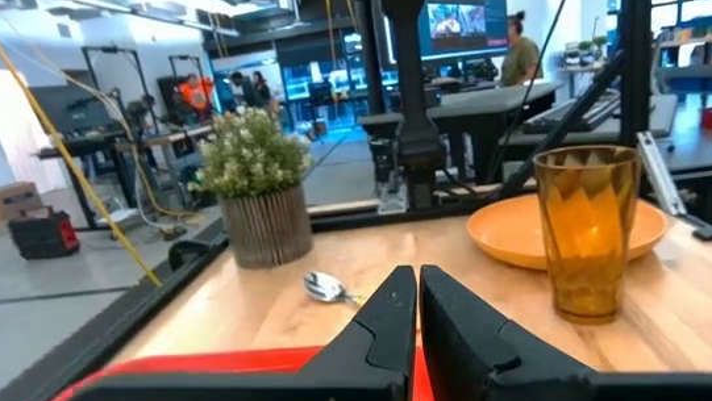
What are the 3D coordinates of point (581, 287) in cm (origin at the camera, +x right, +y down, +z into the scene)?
(21.0, 8.1, 38.2)

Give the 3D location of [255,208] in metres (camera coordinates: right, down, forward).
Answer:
(-0.147, 0.012, 0.638)

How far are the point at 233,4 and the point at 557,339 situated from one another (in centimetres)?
626.3

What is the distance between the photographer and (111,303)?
2871 mm

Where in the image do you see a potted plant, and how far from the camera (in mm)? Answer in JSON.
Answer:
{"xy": [258, 186], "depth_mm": 621}

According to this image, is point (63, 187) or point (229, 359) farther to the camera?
point (63, 187)

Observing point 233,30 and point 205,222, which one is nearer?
point 205,222

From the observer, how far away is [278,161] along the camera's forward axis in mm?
635

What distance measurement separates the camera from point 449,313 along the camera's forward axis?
0.079 m

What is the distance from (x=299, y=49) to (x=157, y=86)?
1821mm

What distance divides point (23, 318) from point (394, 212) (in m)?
3.144

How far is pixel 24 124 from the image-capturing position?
15.838ft

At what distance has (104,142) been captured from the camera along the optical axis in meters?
4.519

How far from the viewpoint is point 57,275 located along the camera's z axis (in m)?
3.586

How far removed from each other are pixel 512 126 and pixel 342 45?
5.032 meters

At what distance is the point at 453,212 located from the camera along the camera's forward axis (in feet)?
2.484

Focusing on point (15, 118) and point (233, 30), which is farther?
point (233, 30)

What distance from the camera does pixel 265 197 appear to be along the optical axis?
0.636 meters
